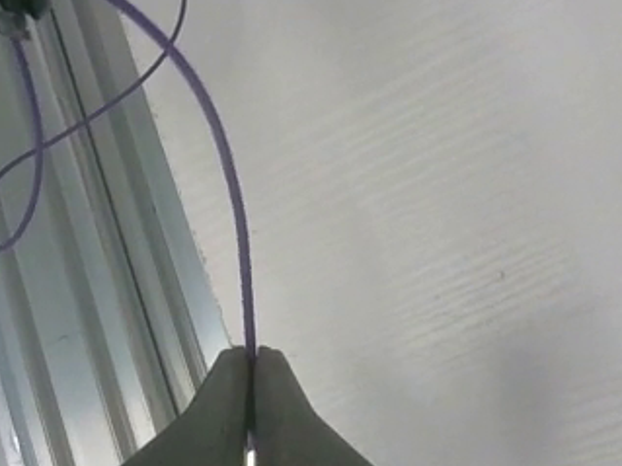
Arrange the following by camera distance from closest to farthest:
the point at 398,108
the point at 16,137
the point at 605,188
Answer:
the point at 605,188 < the point at 398,108 < the point at 16,137

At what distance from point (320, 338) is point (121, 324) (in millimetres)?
82

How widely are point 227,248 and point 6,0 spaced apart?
16.2 cm

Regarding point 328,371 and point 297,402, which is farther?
point 328,371

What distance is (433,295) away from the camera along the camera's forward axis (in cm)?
27.5

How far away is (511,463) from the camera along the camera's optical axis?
0.849 ft

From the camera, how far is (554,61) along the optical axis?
281 mm

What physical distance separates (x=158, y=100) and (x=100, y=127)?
2.8 cm

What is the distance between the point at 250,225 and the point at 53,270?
0.288ft

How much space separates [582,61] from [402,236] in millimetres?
87

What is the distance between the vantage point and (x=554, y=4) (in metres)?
0.284

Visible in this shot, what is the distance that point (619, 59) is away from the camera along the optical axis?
27.6cm

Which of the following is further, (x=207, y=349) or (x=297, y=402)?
(x=207, y=349)

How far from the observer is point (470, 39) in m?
0.289

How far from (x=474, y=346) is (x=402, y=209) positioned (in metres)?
0.056

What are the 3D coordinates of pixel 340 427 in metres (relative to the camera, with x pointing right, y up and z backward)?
(0.010, -0.071, -0.274)

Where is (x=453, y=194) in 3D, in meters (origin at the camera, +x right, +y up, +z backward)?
(0.051, 0.013, -0.280)

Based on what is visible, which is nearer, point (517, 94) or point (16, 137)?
point (517, 94)

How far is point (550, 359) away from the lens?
10.33 inches

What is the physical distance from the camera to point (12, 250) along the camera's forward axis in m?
0.318

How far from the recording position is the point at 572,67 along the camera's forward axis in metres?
0.279

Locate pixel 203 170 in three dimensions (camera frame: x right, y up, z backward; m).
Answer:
(-0.043, 0.025, -0.305)

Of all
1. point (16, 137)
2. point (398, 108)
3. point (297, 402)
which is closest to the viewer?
point (297, 402)
